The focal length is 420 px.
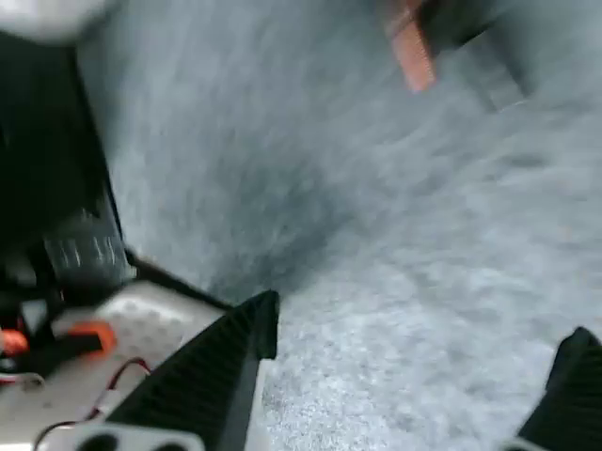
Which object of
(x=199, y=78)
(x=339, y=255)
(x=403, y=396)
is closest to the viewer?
(x=199, y=78)

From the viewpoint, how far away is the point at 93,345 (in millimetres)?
195

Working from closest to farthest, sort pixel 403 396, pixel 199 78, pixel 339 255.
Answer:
pixel 199 78
pixel 339 255
pixel 403 396

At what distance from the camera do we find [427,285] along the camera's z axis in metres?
0.219

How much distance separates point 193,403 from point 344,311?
144mm

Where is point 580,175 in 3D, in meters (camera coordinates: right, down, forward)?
(0.131, -0.025, 0.206)

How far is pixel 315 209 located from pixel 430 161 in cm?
5.9

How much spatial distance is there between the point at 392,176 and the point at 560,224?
0.291ft

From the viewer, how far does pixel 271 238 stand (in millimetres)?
209

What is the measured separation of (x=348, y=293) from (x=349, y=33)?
12.4 cm

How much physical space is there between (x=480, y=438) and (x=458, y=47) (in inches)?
8.60

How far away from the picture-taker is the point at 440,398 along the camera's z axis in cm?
24.4

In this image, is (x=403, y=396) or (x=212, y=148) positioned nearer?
(x=212, y=148)

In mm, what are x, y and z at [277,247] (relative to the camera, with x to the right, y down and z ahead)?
(-17, 11, 210)

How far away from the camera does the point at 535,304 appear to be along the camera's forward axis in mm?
224

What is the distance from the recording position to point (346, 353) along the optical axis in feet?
0.764

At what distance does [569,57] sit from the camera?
193 millimetres

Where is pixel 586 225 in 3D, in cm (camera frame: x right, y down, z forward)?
(13.8, 0.0, 21.3)

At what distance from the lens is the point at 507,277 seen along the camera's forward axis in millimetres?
219

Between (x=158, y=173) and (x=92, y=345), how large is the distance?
0.276 ft

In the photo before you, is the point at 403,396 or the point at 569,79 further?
the point at 403,396

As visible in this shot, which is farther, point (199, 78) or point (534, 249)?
point (534, 249)

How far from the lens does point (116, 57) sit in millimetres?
185
